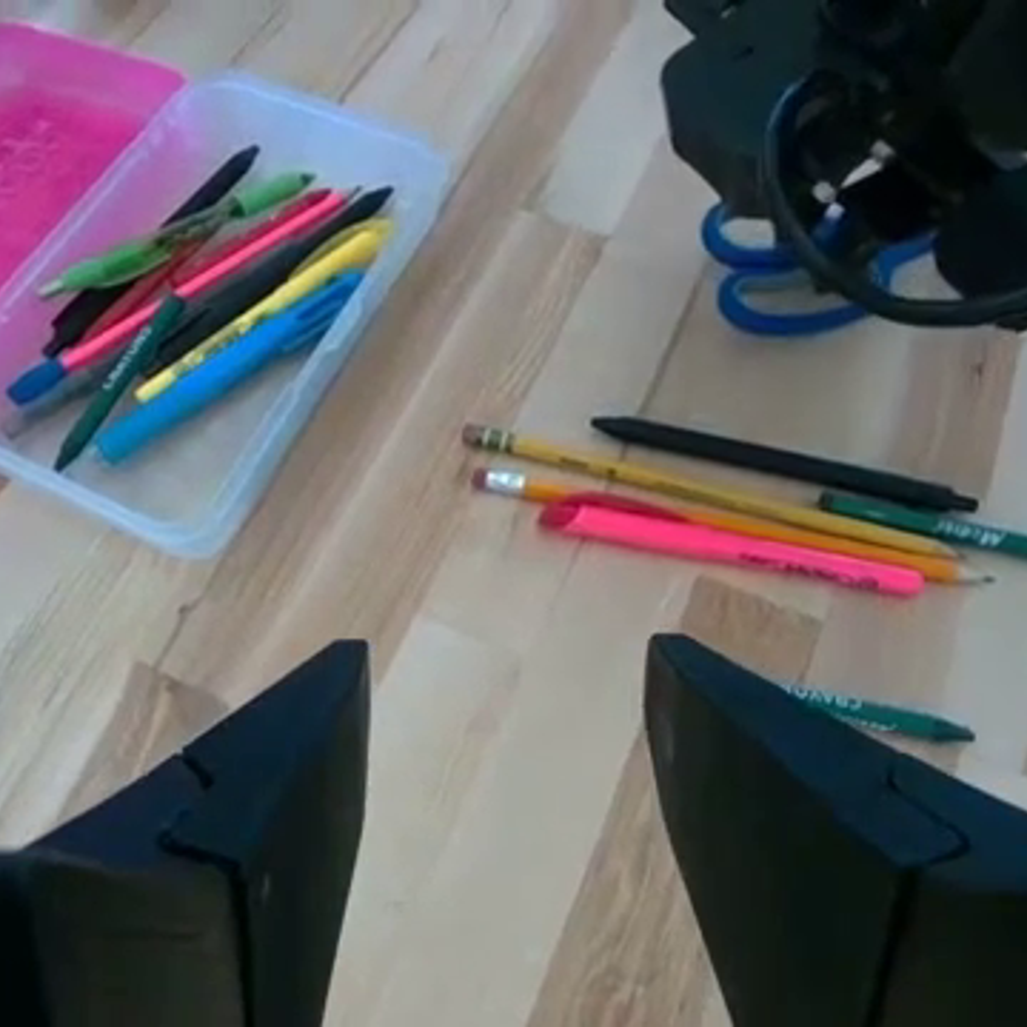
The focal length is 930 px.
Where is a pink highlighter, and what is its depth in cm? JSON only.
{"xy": [589, 517], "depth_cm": 34.4}
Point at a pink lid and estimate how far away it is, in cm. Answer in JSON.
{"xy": [27, 109], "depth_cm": 47.4}
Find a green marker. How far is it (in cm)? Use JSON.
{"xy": [951, 529], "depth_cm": 34.0}
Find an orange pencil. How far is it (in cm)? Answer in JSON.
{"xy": [500, 483], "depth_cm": 35.9}
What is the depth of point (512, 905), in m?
0.292
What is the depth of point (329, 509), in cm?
36.2
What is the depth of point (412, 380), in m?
0.389
